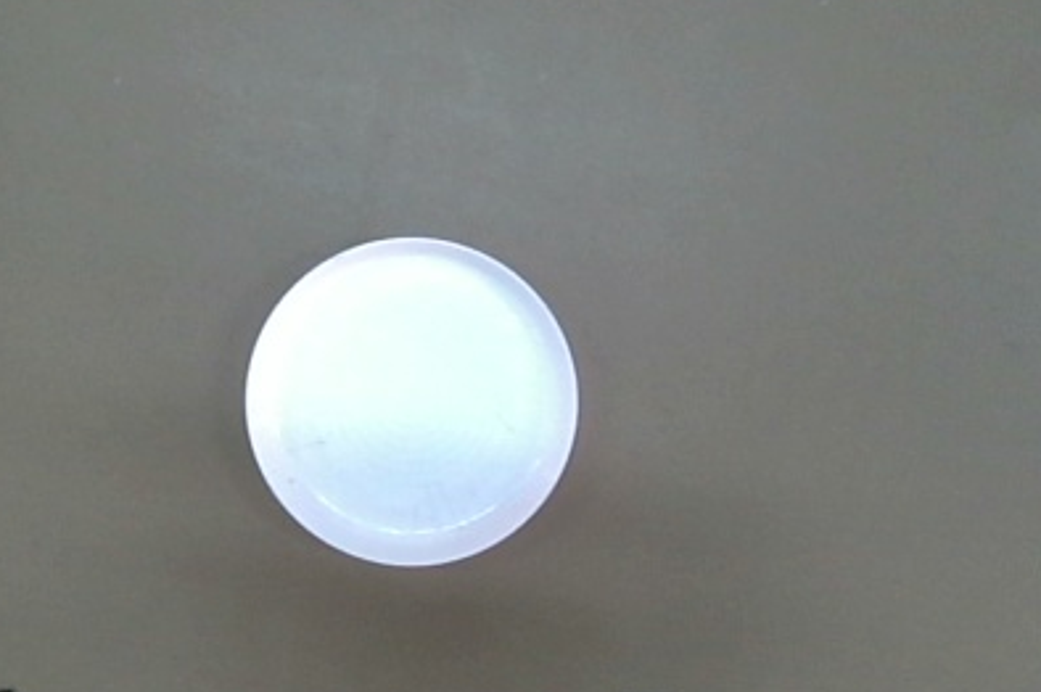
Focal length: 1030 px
Operator: the white plate at (408, 373) how wide
(Unit: centimeters) Roughly is fine.
Robot: 19 centimeters.
